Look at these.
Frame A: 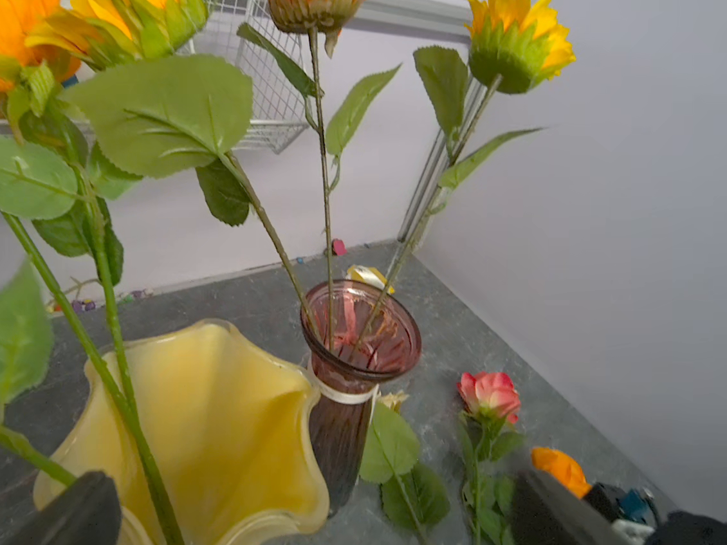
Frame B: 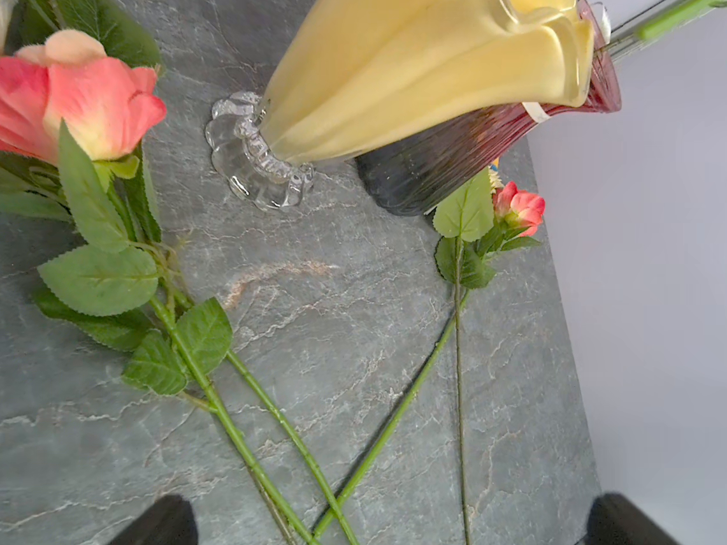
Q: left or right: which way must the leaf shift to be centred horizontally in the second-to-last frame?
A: right
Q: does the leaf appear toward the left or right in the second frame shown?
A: left
